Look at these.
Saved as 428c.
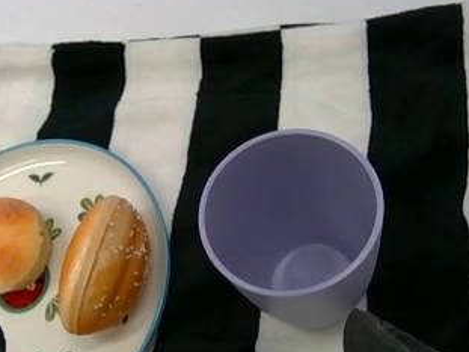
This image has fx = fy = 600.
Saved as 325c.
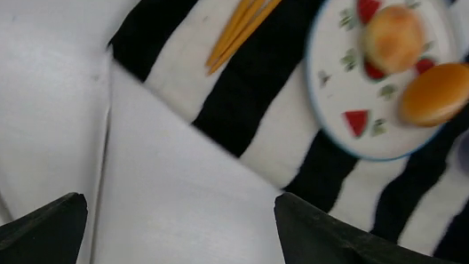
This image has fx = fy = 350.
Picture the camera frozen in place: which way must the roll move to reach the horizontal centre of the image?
left
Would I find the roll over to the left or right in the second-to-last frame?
left
